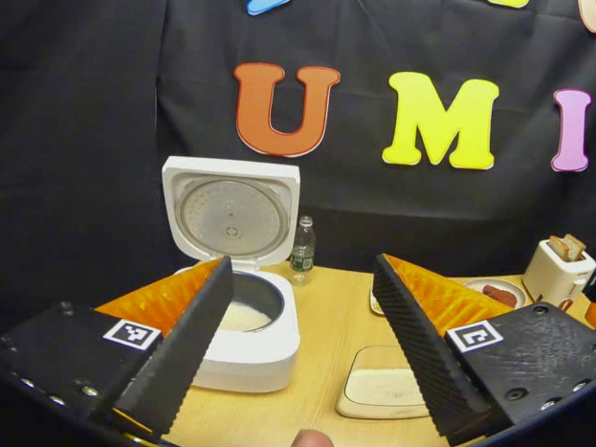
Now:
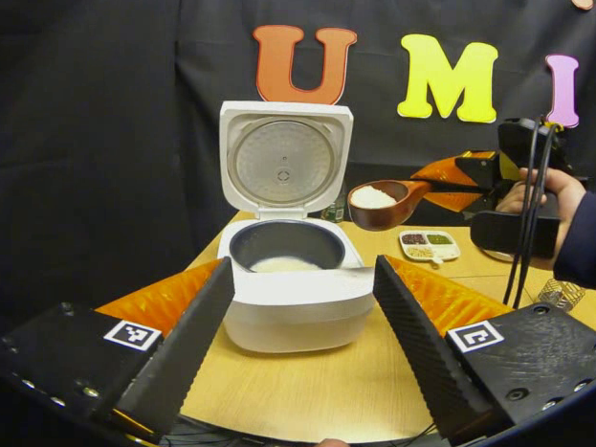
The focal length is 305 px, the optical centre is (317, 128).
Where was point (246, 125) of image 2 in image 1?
[189, 183]
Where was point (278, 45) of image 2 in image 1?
[258, 84]
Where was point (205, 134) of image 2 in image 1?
hidden
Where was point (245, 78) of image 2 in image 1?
[225, 119]
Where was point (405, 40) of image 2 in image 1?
[393, 79]
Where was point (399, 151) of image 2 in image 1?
[384, 198]
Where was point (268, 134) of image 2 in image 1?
[212, 192]
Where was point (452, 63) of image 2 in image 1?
[446, 104]
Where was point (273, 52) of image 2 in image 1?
[253, 91]
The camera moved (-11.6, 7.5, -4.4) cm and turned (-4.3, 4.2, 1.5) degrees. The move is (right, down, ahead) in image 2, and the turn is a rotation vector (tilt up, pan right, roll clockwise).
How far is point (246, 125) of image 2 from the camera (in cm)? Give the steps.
In image 1: (189, 183)
Lens distortion: too large to triangulate
Estimated depth ~ 47.0 cm
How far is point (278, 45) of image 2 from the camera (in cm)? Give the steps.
In image 1: (258, 84)
Lens distortion: too large to triangulate
Estimated depth ~ 85.1 cm
